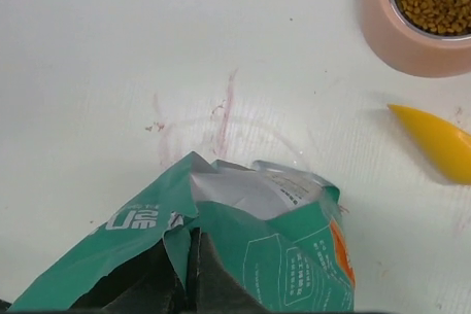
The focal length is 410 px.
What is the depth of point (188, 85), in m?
0.484
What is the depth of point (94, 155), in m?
0.523
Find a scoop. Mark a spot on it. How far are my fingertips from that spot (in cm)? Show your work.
Where the fingertips would meet: pixel (193, 243), depth ≈ 14.9 cm
Scoop: pixel (469, 162), depth ≈ 35.7 cm
Forward = object depth − fingertip depth = 35.7 − 14.9 = 20.8 cm
Right of the fingertips ≈ 23.7 cm
Down from the fingertips ≈ -4.4 cm
Straight-line distance = √(forward² + right² + down²) = √(20.8² + 23.7² + (-4.4)²) = 31.8 cm
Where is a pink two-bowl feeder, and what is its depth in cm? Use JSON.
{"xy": [416, 53], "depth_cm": 38.1}
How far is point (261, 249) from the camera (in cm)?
17.4
